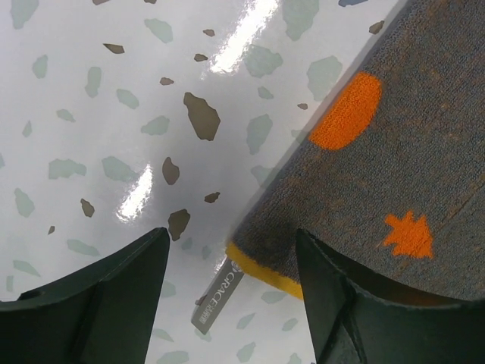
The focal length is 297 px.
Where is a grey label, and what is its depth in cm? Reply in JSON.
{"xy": [216, 300], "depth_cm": 17.7}
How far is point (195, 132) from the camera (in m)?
0.15
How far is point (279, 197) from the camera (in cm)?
15.6
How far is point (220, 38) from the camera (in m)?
0.14
